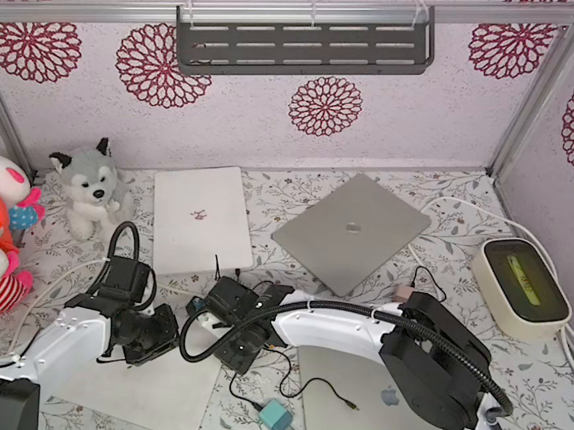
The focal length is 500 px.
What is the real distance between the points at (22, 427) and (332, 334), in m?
0.35
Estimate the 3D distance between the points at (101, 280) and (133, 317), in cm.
8.1
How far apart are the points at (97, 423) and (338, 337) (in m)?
0.49
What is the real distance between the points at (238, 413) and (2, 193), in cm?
62.1
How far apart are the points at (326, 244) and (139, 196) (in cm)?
45.8
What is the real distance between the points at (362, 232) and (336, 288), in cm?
16.3
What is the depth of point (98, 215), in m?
1.05
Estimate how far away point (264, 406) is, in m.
0.85
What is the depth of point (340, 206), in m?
1.17
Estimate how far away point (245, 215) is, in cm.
113.4
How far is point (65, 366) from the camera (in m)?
0.55
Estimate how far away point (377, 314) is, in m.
0.56
